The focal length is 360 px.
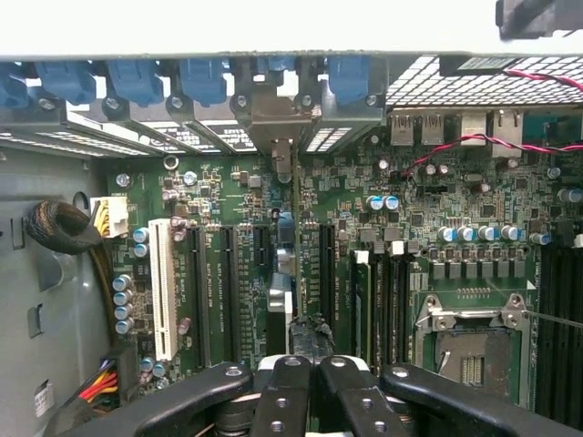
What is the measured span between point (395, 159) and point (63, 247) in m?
0.19

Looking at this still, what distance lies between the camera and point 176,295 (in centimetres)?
22.7

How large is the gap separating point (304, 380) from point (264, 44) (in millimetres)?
85

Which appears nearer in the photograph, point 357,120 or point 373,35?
point 373,35

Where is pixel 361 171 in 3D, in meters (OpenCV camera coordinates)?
(0.044, -0.032, 0.222)

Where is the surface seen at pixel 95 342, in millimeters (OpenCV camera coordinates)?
(-119, 73, 215)

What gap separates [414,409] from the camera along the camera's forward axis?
95 millimetres

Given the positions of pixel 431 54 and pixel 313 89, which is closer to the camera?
pixel 431 54

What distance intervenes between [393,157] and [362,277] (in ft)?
0.25

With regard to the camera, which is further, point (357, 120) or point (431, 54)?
point (357, 120)

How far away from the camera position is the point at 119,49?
7.3 cm

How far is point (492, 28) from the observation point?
2.86 inches

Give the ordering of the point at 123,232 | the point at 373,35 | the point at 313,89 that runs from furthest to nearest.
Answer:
the point at 123,232
the point at 313,89
the point at 373,35

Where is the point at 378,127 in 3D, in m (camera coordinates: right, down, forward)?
(0.052, -0.056, 0.211)

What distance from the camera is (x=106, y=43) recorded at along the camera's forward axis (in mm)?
72

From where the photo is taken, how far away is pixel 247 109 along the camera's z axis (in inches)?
4.46

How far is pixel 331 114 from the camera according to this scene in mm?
115

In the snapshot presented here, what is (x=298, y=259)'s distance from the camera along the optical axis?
165 millimetres

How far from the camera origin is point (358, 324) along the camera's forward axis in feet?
0.73

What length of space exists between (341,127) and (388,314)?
5.68 inches

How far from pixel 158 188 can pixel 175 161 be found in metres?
0.02

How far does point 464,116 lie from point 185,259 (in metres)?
0.18

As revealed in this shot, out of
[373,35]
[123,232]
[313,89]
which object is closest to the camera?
[373,35]
